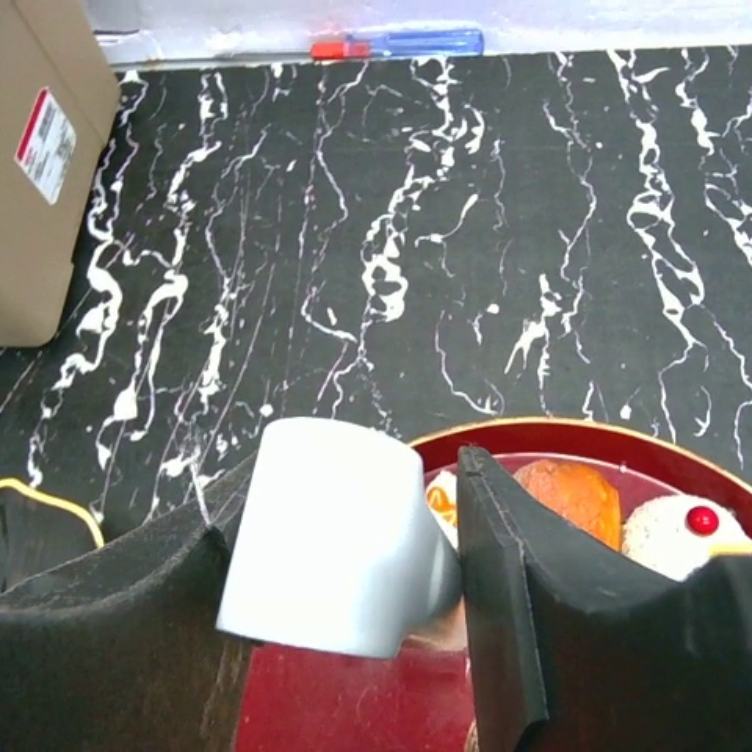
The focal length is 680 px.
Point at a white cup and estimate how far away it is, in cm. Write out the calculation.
Position in the image: (345, 580)
Opposite edges: (327, 650), (380, 433)
Apparent size = sqrt((380 - 327)^2 + (650 - 433)^2) = 223 px
True size: about 3.1 cm
Distance = focal length * true size / apparent size = 680 * 3.1 / 223 = 9.5 cm
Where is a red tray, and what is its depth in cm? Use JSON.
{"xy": [331, 704], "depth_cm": 30.6}
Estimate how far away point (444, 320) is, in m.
0.381
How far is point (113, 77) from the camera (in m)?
0.442
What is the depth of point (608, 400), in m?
0.354
